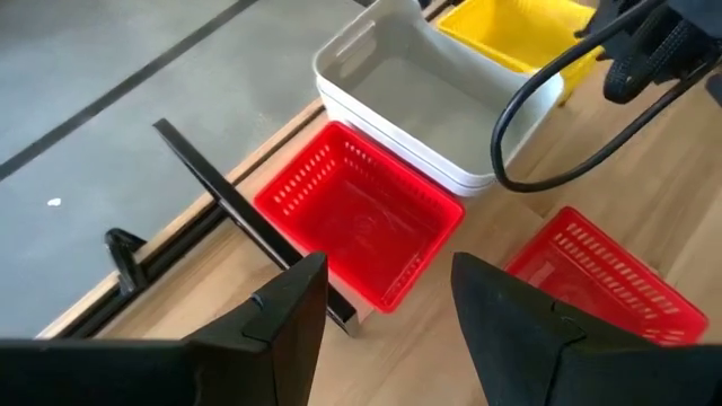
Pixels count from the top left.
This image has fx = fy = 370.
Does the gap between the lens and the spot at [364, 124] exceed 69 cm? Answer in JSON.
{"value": false}

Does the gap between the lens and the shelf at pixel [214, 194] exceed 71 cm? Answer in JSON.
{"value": false}

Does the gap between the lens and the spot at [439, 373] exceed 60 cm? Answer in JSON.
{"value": false}

